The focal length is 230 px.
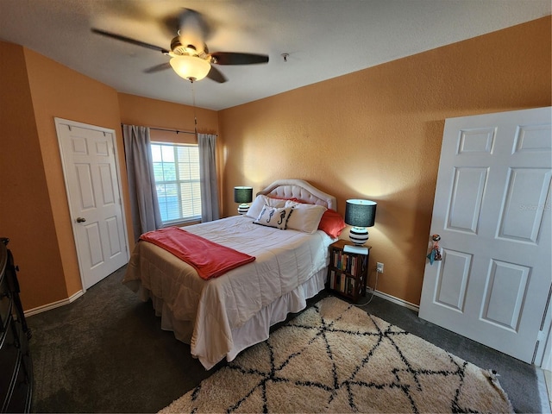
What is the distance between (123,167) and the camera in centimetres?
347

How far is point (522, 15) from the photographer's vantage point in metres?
1.63

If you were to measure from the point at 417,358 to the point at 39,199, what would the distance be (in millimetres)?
3769

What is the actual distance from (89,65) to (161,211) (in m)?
2.30

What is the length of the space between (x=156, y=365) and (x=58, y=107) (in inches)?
109

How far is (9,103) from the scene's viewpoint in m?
2.05

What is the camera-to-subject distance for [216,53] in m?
1.81

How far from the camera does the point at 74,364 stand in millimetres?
1756

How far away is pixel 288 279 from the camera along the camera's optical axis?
7.00 feet

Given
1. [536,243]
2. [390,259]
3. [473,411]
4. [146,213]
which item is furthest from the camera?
[146,213]

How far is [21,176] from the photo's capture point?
85.4 inches

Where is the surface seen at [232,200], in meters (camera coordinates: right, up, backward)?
(-0.89, 0.13, -4.64)

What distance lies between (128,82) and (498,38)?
391cm

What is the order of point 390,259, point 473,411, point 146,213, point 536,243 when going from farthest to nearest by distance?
point 146,213 > point 390,259 > point 536,243 > point 473,411

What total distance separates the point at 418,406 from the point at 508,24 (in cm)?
283

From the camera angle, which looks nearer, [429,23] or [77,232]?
[429,23]

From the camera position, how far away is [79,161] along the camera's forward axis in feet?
8.84

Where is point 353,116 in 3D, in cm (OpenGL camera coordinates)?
(92, 108, -270)

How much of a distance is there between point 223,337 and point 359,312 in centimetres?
149

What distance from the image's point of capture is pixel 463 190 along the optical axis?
196 centimetres

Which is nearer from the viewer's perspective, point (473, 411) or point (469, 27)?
point (473, 411)

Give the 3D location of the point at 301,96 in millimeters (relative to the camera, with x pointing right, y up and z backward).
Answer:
(354, 1543, -3154)

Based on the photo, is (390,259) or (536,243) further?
(390,259)
